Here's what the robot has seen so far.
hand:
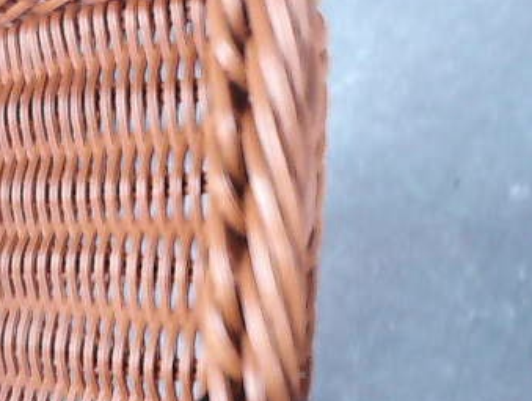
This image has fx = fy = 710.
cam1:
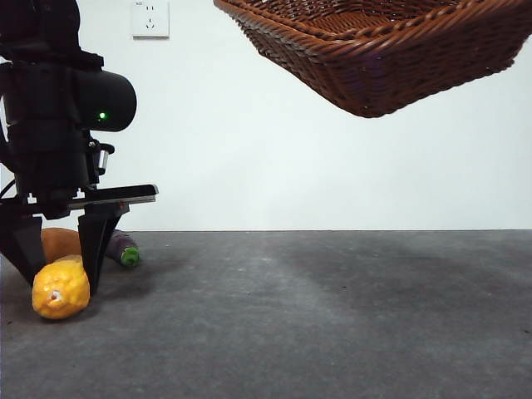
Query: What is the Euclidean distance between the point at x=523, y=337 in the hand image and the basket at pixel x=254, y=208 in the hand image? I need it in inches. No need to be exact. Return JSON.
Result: {"answer_in": 15}
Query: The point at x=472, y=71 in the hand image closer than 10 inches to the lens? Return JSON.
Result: {"answer": false}
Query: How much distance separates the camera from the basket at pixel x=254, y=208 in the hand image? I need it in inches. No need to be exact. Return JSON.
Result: {"answer_in": 4}
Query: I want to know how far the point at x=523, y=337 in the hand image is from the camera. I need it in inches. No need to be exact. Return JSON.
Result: {"answer_in": 17}
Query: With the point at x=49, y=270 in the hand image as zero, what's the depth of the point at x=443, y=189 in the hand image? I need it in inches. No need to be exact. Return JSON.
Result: {"answer_in": 11}
